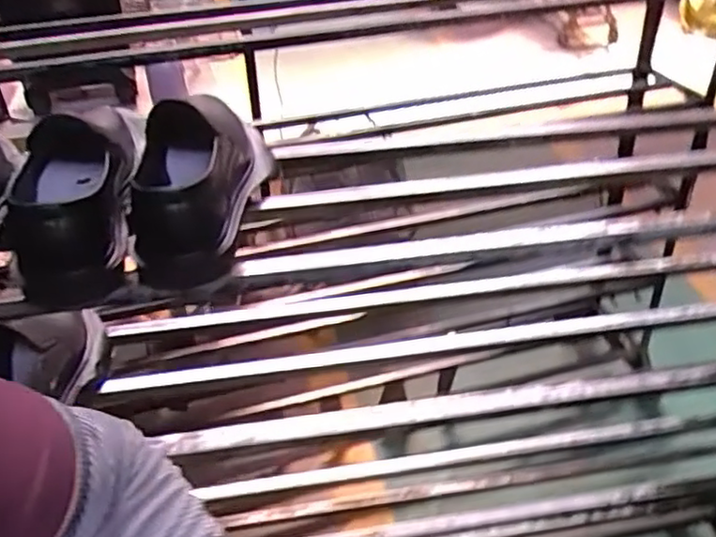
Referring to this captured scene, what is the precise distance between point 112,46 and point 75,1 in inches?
18.35

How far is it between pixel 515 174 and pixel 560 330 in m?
0.262

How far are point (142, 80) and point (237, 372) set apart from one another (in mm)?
942

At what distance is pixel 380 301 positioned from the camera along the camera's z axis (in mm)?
921

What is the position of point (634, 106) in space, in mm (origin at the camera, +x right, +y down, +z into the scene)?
(585, -342, 1427)

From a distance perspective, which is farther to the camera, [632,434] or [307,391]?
[632,434]

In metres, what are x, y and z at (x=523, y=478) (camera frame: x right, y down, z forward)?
(0.299, 0.380, 1.225)

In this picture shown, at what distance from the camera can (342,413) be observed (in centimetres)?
85.4

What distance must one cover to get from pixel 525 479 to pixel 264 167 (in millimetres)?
806

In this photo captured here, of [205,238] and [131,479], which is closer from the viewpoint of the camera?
[131,479]

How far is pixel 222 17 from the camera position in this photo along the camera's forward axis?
1.102 meters

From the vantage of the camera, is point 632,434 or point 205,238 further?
point 632,434

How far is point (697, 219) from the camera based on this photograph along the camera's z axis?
0.660 m

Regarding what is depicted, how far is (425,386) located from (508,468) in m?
0.397

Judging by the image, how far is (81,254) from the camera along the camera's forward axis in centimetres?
54.9

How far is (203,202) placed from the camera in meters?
0.562

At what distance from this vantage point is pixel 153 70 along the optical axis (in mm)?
1461

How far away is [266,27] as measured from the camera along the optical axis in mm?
1109

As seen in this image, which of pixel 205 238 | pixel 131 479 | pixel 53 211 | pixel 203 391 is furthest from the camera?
pixel 203 391

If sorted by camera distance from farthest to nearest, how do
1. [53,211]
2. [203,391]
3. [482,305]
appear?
[482,305] → [203,391] → [53,211]

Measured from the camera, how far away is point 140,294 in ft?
1.979

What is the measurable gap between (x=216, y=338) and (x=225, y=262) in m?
0.326

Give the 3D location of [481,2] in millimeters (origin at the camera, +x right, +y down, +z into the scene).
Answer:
(220, -473, 1202)
